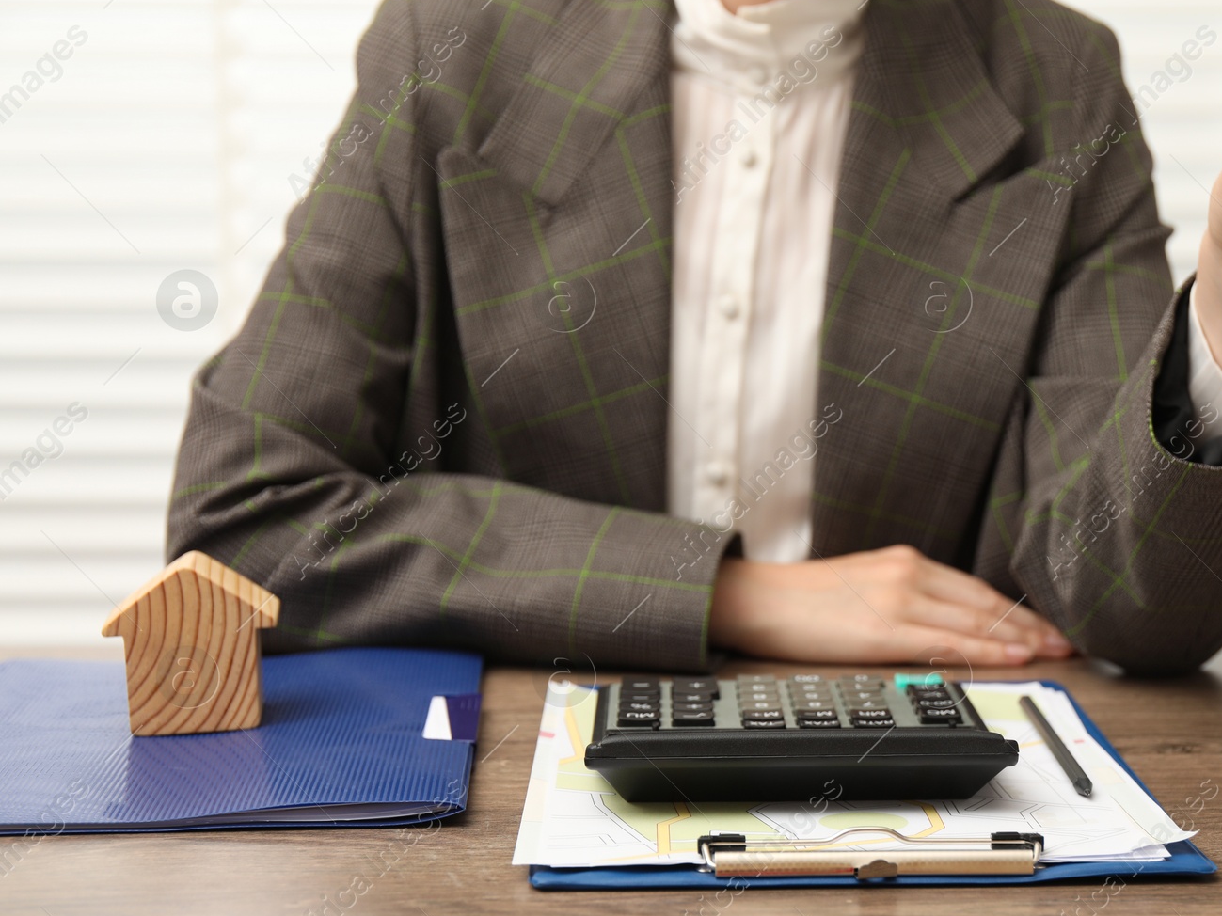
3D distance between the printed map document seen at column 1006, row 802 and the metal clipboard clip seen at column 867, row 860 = 3.2 inches
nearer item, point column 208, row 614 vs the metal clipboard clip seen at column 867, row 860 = the metal clipboard clip seen at column 867, row 860
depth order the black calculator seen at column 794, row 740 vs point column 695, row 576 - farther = point column 695, row 576
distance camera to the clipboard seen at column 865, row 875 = 23.3 inches
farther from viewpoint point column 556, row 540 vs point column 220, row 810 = point column 556, row 540
